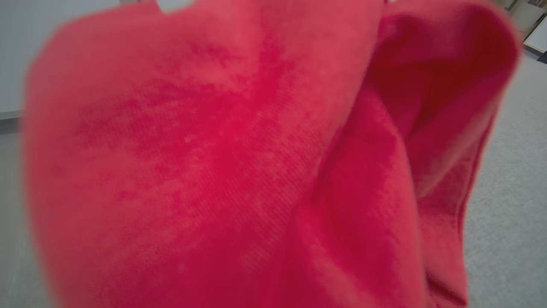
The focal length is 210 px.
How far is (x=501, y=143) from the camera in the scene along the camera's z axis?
17.2cm
